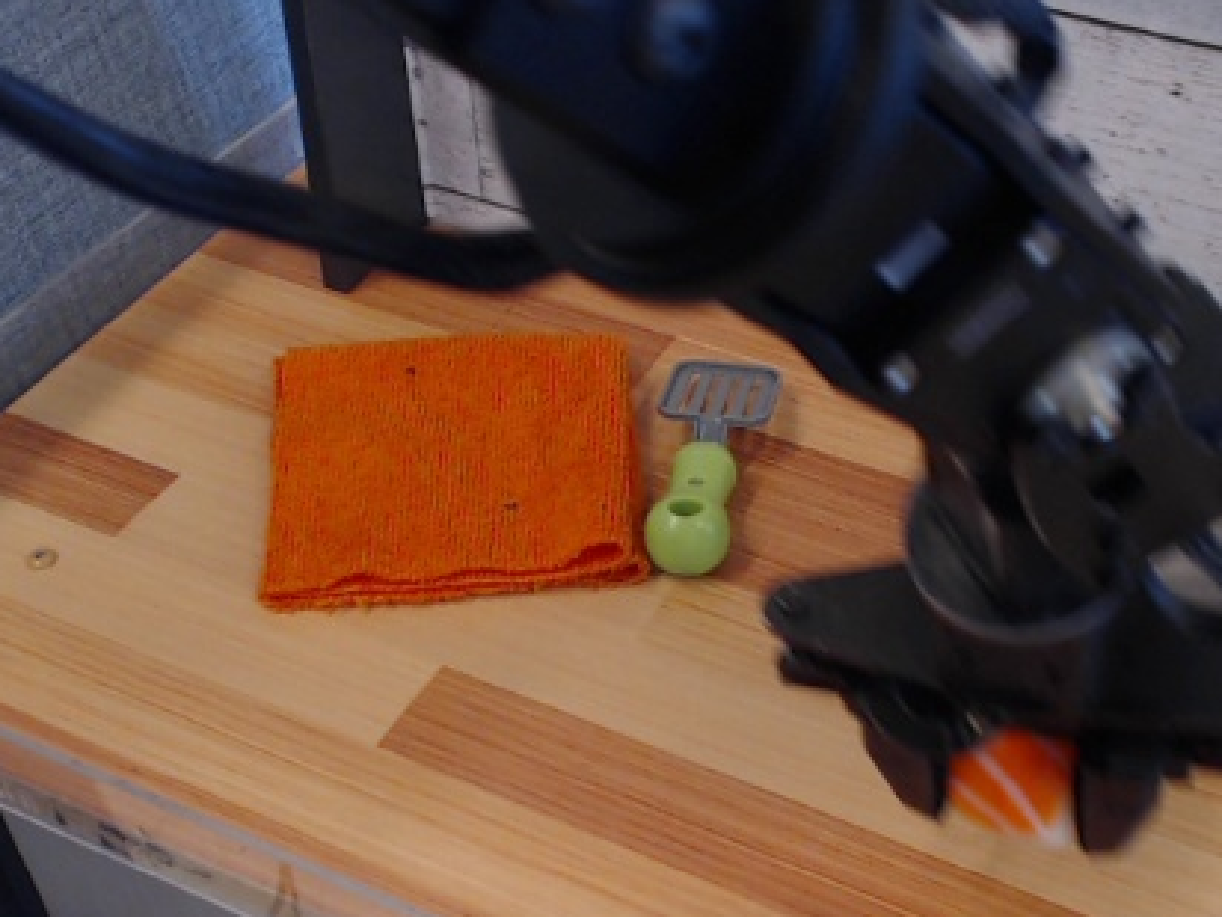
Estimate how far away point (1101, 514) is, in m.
0.259
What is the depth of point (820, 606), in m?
0.349
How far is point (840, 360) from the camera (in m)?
0.209
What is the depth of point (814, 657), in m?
0.364
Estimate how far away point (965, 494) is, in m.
0.278
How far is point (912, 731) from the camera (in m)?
0.354
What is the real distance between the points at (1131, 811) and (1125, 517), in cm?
11.1
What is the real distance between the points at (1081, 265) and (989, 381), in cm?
1.9
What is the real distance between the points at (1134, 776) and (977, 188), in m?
0.164
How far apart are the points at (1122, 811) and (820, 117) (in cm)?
21.8
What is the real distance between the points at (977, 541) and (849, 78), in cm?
12.9
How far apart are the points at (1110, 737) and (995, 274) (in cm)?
15.8
